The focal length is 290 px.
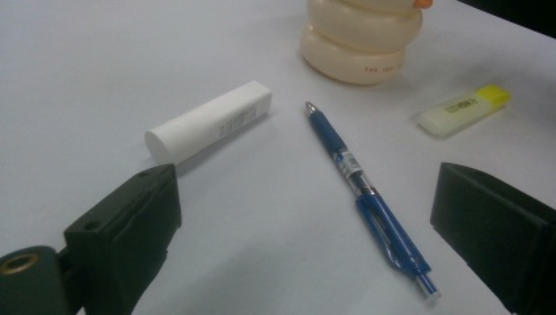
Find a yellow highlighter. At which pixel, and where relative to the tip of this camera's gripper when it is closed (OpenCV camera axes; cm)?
[463,110], offset (14.6, -4.7, 12.3)

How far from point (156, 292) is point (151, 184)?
0.230 feet

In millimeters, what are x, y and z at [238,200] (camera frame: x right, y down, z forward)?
(-23, 24, 160)

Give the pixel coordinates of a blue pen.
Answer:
(366, 197)

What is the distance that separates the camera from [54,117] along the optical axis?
183 mm

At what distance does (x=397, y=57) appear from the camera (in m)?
0.250

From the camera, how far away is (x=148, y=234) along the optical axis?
0.072 meters

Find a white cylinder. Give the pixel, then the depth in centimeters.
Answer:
(210,121), 17.3 centimeters

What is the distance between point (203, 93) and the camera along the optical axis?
0.730ft

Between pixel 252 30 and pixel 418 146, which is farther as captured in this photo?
pixel 252 30

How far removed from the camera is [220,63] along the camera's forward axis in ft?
0.839

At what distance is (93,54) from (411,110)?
0.276m

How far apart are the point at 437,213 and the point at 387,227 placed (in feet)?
0.214

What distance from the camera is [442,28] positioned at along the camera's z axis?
411 mm

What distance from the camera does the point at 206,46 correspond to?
272 millimetres

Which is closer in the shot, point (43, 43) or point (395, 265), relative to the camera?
point (395, 265)

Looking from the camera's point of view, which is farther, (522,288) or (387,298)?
(387,298)

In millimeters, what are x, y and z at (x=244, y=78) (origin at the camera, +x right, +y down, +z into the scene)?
(-29, -69, 245)

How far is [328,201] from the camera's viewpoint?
0.169m

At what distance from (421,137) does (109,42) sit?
0.280m
